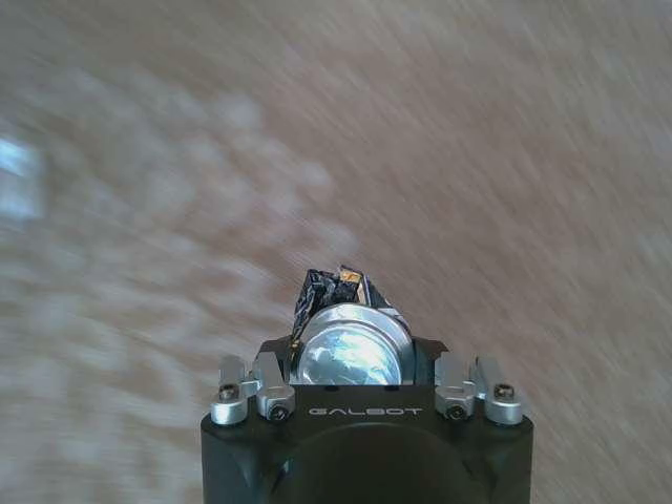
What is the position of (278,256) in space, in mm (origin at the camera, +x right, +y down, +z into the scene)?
(-40, 2, 316)

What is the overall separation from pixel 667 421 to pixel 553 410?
7.4 cm

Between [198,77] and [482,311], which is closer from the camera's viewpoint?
[482,311]

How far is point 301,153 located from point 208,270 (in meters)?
0.12

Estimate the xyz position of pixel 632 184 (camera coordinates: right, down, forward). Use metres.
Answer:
(0.234, -0.055, 0.315)

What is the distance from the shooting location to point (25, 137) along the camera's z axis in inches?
14.27

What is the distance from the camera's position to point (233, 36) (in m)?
0.38

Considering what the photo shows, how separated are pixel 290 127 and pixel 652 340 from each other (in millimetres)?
315

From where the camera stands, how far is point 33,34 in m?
0.39

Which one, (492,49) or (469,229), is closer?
(469,229)

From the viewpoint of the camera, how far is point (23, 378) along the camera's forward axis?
0.996 ft

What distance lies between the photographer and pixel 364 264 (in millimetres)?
313

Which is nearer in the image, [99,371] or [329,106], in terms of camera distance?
[99,371]

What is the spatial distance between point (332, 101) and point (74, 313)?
0.881 ft

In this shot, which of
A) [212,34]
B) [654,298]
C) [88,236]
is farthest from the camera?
[212,34]

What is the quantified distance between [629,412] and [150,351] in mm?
339

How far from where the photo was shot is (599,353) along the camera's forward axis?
28.5cm

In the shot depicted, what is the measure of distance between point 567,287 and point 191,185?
11.85 inches

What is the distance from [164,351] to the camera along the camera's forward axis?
303mm

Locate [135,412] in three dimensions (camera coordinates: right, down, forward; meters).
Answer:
(-0.141, 0.114, 0.294)

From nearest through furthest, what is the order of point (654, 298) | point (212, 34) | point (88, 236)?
point (654, 298) < point (88, 236) < point (212, 34)

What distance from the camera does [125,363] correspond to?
0.30 metres

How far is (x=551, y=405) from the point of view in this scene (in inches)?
11.01
